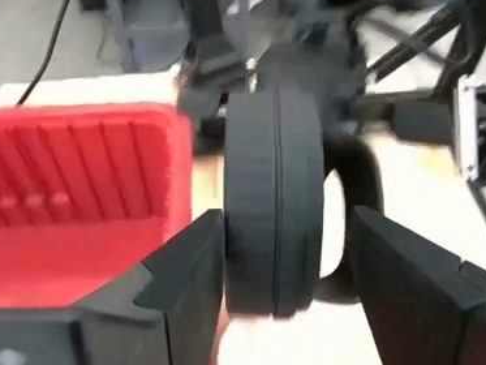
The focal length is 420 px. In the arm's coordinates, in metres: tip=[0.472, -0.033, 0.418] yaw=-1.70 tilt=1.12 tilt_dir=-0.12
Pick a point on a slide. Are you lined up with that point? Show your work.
Slide: pixel (274, 210)
Spot straight below the gripper: (292, 228)
Gap right in the picture ≈ -0.004 m
Gap up in the picture ≈ 0.000 m
Picture right, in the arm's axes = (cos(yaw), sin(yaw)) = (cos(-1.70), sin(-1.70)) = (-0.129, -0.992)
Picture up, in the arm's axes = (-sin(yaw), cos(yaw)) = (0.992, -0.129)
Move = gap right · picture right + gap up · picture up = -0.004 · (-0.129, -0.992) + 0.000 · (0.992, -0.129) = (0.001, 0.004) m
New position = tip + move = (0.472, -0.033) + (0.001, 0.004) = (0.473, -0.029) m
Length of the move = √(0.001² + 0.004²) = 0.004 m
Lined up (within 0.02 m)? 0.004 < 0.02, so yes
